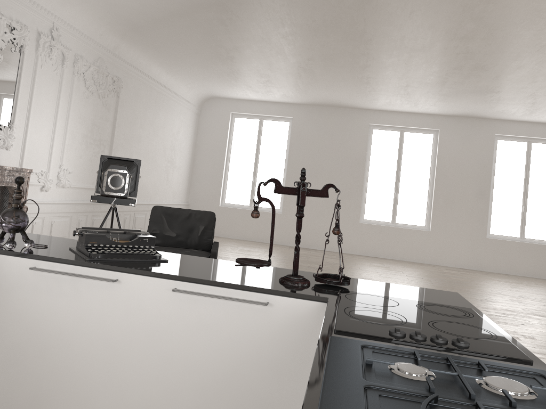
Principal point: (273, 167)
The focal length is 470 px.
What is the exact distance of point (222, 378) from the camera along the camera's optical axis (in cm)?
177

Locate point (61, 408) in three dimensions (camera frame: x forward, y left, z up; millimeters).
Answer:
(1869, 838, -960)

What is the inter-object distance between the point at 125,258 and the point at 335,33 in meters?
5.90

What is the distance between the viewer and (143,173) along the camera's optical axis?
10.1 metres

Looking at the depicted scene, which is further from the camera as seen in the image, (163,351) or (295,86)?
(295,86)

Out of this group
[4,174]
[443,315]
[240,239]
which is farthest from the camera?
[240,239]

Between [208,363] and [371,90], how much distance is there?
9.31m

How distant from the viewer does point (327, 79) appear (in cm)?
988

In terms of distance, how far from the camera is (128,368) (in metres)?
1.84

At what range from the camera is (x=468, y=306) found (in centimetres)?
188

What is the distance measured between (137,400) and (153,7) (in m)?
6.22

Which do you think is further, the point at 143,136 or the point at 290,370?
the point at 143,136

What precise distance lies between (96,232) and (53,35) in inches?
219

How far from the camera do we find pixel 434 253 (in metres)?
11.9

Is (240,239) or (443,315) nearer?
(443,315)

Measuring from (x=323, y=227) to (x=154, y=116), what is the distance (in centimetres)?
521

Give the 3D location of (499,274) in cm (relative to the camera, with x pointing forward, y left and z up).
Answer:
(1131, -543, -259)

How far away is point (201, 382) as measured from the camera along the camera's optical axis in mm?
1785

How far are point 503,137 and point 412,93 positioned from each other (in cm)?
339

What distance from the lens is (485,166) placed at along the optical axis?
1188cm

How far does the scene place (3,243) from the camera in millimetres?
2144

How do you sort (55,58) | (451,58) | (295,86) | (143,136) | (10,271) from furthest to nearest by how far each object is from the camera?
(295,86) → (143,136) → (451,58) → (55,58) → (10,271)

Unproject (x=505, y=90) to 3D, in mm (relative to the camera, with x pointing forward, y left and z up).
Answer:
(9205, -4545, 1497)
